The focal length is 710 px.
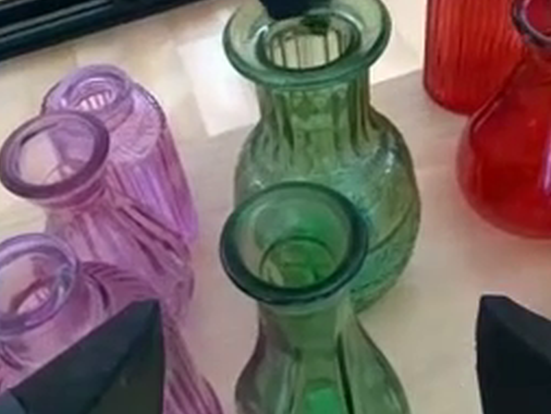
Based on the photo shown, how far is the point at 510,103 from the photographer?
288 millimetres

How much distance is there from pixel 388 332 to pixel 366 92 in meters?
0.12

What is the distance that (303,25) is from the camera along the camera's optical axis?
0.733 ft

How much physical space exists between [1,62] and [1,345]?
22.34 inches

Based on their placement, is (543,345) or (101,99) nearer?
(543,345)

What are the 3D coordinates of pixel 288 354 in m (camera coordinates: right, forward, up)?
(0.004, 0.208, -0.043)

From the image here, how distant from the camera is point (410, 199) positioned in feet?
0.88

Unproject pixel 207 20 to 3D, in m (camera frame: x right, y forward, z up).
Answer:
(-0.065, 0.677, 0.178)

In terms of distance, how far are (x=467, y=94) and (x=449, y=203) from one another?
0.06 metres

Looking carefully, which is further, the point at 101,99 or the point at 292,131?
the point at 101,99

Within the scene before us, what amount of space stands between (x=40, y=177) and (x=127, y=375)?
152 millimetres

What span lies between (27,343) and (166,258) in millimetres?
85

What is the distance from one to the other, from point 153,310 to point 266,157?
0.510ft

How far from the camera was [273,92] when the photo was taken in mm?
218

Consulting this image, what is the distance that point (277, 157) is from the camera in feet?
0.81

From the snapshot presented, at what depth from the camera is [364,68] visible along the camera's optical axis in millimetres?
213

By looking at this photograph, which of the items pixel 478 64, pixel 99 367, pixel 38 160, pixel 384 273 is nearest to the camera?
pixel 99 367

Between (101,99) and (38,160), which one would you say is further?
(101,99)

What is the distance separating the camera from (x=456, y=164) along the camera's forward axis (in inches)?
13.25

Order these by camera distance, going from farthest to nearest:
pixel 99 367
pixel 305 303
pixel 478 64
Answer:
pixel 478 64 > pixel 305 303 > pixel 99 367

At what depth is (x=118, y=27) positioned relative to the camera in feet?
2.25

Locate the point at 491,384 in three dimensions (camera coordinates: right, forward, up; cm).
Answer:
(3.0, 9.9, -2.5)

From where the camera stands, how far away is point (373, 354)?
230 mm
